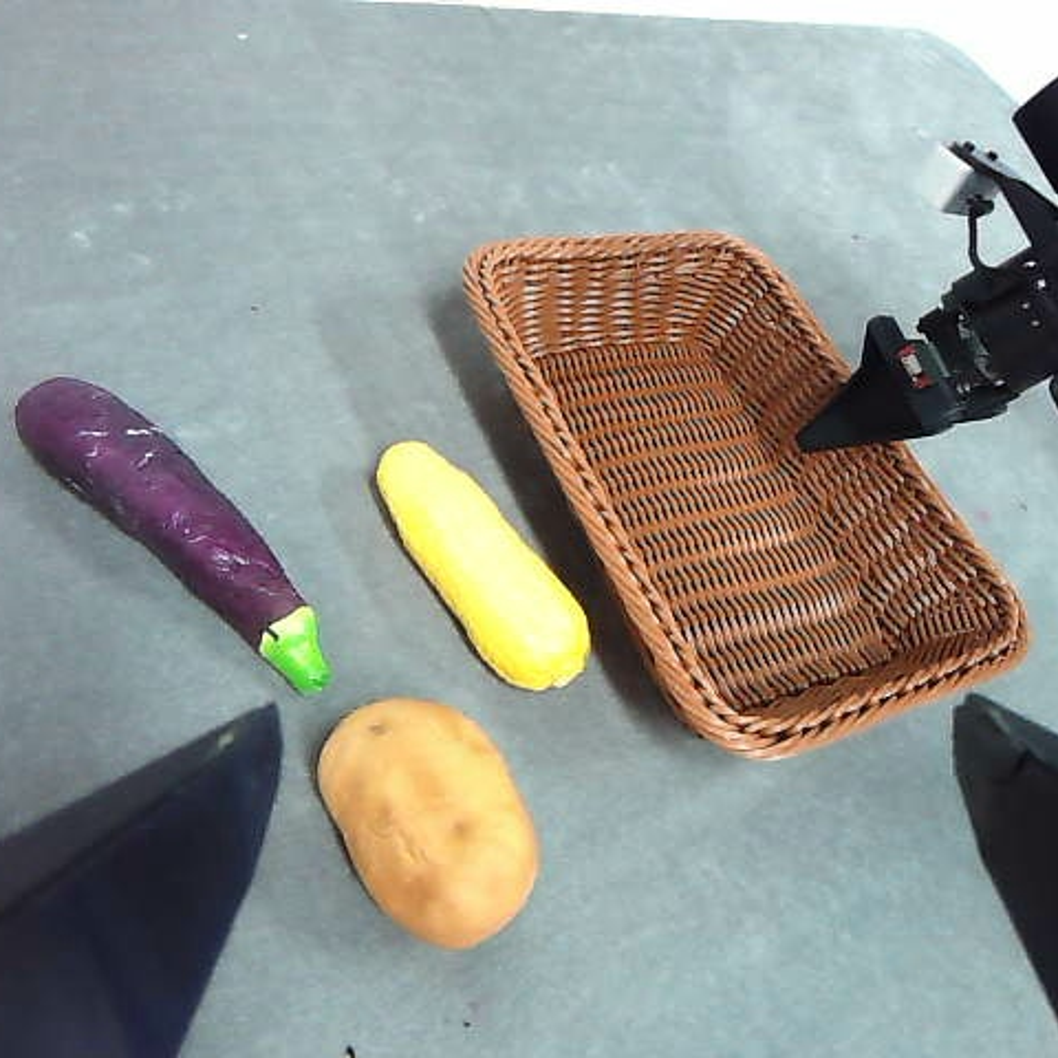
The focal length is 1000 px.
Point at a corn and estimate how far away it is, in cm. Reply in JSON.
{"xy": [481, 563], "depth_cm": 42.2}
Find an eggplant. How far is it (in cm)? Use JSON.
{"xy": [170, 525], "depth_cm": 38.8}
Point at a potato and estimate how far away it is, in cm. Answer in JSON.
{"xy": [428, 821], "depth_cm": 33.0}
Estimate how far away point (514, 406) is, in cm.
53.7
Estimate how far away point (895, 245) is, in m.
0.765
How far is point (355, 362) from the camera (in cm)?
51.8
